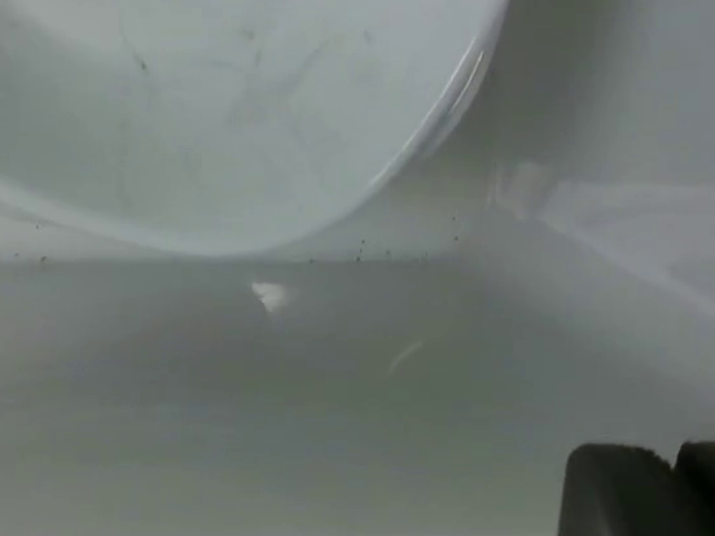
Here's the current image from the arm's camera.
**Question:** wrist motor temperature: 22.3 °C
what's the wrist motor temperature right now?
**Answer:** 22.3 °C

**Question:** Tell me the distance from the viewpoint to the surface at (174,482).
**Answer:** 7.0 inches

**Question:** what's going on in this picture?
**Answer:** a round white dish-like object with some dark marks sits at the top left by a shiny pale surface with small dark specks, and dark gripper tips poke in at the bottom right.

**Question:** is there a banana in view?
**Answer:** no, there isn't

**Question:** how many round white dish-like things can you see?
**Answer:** just one

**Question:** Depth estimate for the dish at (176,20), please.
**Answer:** 7.9 inches

